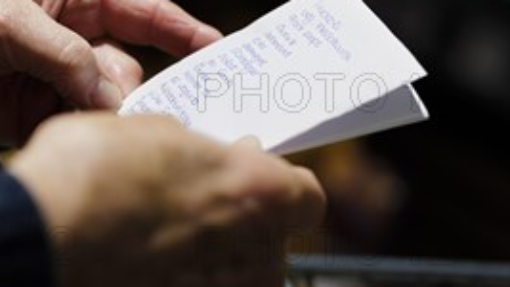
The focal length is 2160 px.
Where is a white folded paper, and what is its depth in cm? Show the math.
Pixel: (293, 75)
Edge pixels: (125, 102), (415, 60)
Size in pixels = sqrt((415 - 125)^2 + (102 - 60)^2) = 293 px
True size: about 12.5 cm
Depth = focal length * true size / size in pixels = 2160 * 12.5 / 293 = 92.2 cm
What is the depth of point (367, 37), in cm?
92.9
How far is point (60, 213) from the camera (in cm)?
79.2
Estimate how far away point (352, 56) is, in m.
0.920
